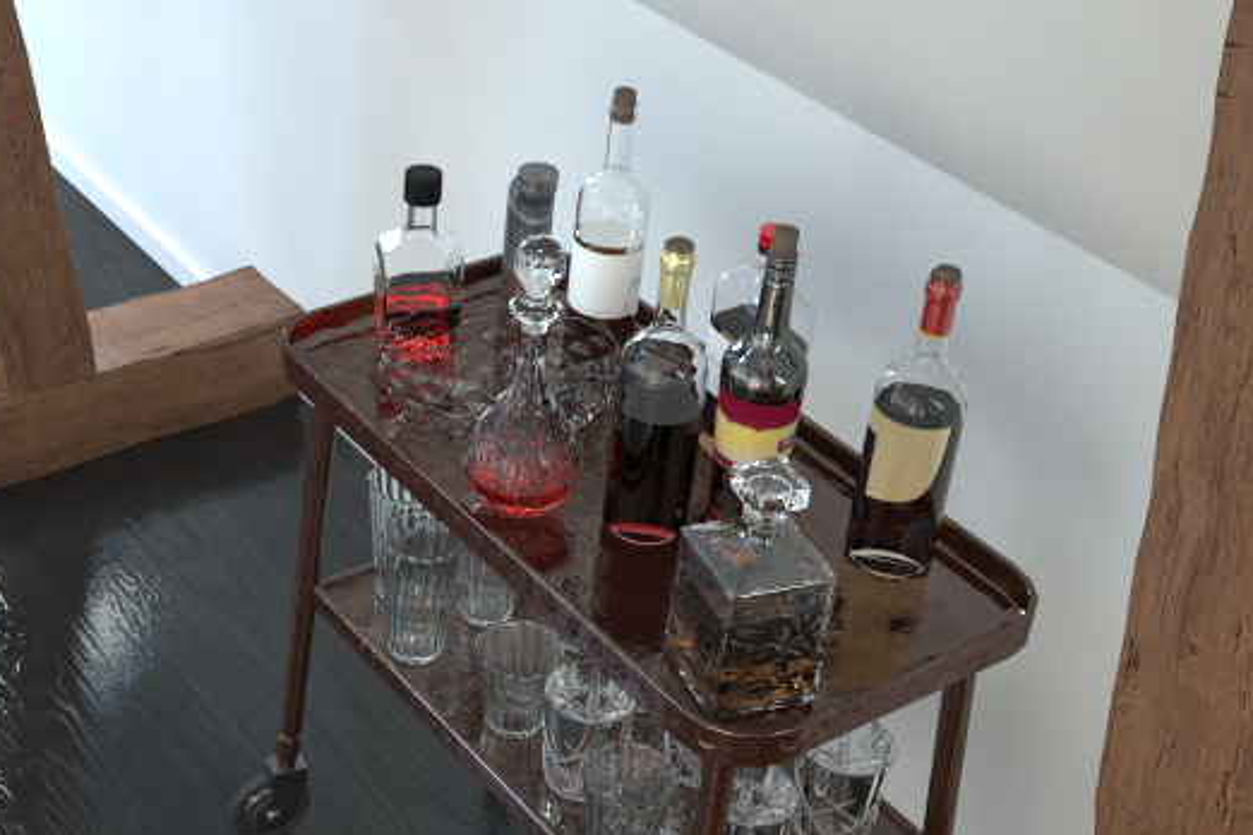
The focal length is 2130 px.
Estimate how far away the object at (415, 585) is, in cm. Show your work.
Edges: (418, 507), (418, 667)
Real size ≈ 17.2 cm
Size in the image = 667 - 507 = 160 px
Distance from the camera = focal length · real size / size in the image = 2130 · 17.2 / 160 = 229.0 cm
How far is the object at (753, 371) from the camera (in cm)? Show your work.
Edges: (792, 225), (711, 519)
Real size ≈ 27.5 cm
Size in the image = √((792 - 711)² + (519 - 225)²) = 305 px
Distance from the camera = focal length · real size / size in the image = 2130 · 27.5 / 305 = 192.0 cm
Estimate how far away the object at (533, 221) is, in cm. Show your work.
Edges: (527, 162), (509, 300)
Real size ≈ 15.0 cm
Size in the image = √((527 - 509)² + (300 - 162)²) = 139 px
Distance from the camera = focal length · real size / size in the image = 2130 · 15.0 / 139 = 229.9 cm
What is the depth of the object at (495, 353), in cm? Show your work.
Edges: (376, 371), (619, 365)
Real size ≈ 24.5 cm
Size in the image = √((619 - 376)² + (371 - 365)²) = 243 px
Distance from the camera = focal length · real size / size in the image = 2130 · 24.5 / 243 = 214.8 cm
